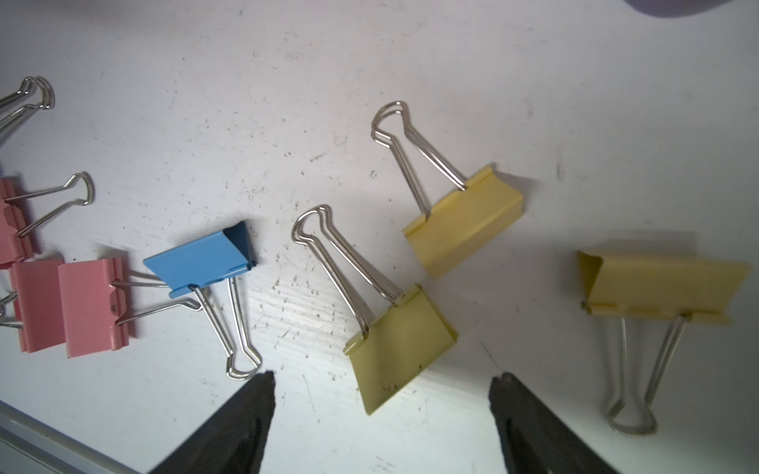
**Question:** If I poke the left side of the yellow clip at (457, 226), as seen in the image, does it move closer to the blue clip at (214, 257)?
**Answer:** No

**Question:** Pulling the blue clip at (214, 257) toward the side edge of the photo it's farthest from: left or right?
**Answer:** Right

